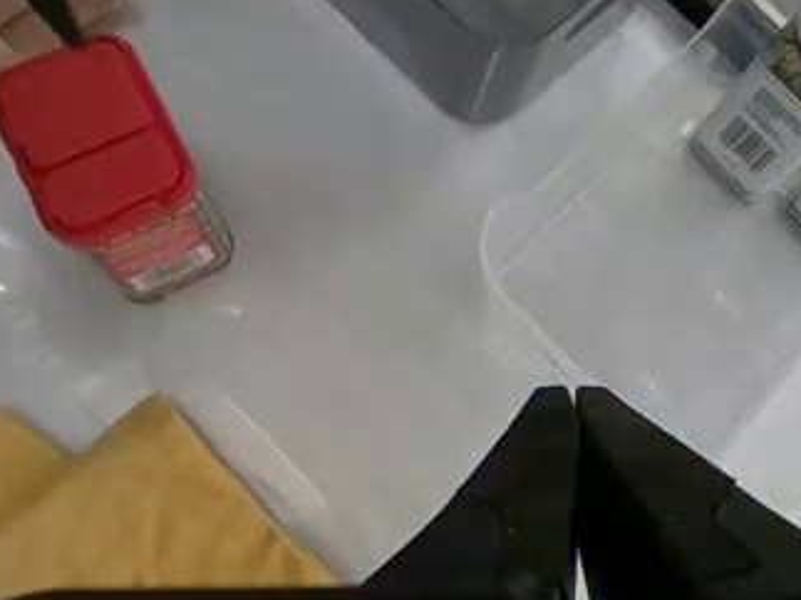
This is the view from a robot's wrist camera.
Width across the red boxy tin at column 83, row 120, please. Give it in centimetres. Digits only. 4.7
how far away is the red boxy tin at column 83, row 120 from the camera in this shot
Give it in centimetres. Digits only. 25.1
